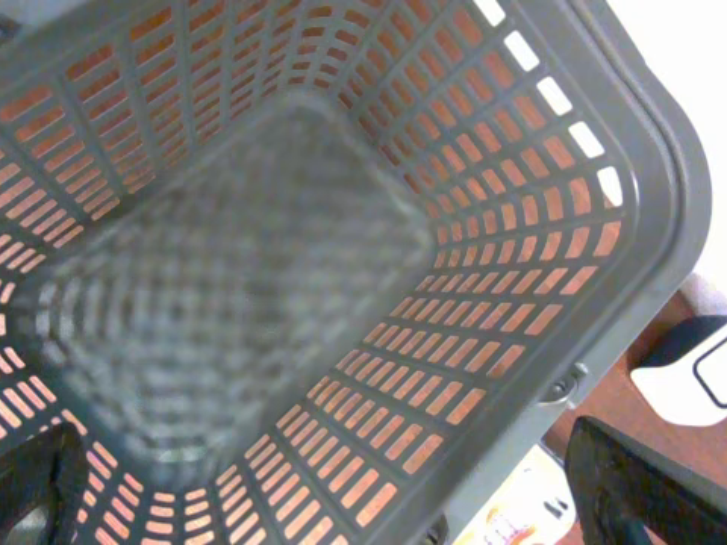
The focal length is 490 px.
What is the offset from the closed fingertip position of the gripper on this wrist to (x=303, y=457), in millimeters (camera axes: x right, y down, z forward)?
(-36, 98, 251)

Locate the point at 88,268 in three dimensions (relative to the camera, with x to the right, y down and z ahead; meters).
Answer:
(-0.234, -0.003, 0.402)

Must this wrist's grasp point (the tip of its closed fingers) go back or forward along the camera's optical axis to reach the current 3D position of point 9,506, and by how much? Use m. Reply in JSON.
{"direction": "back", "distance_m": 0.026}

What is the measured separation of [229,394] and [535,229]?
11.53 inches

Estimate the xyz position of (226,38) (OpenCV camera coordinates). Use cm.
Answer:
(-8.9, -15.1, 31.1)

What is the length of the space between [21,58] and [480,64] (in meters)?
0.272

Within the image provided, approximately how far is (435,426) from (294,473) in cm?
11.7

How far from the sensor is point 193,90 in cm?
33.3

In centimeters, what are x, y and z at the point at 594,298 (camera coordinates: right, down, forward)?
(13.1, 1.5, 28.8)

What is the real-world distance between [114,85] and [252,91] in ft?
0.563

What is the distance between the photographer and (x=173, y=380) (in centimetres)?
41.9

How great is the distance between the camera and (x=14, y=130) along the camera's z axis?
230 mm

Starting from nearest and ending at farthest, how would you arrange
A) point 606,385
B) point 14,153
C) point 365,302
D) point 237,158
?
point 14,153, point 237,158, point 365,302, point 606,385

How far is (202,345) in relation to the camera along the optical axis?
42.9cm

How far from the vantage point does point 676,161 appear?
0.288m

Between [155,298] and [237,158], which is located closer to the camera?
[155,298]

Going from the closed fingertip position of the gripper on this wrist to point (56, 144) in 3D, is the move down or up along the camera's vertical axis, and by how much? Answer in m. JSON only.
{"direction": "up", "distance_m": 0.107}

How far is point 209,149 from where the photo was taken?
43.7 cm

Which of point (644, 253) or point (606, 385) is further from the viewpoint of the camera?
point (606, 385)

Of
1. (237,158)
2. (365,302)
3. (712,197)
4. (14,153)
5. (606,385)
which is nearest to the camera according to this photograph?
(14,153)

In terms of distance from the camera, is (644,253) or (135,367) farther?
(135,367)

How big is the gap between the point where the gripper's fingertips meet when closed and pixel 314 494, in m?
0.228

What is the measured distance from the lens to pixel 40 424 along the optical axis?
33.4cm

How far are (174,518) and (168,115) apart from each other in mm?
305

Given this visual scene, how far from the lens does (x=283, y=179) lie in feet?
1.533

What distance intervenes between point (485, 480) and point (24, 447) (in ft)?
0.678

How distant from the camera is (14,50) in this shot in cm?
19.7
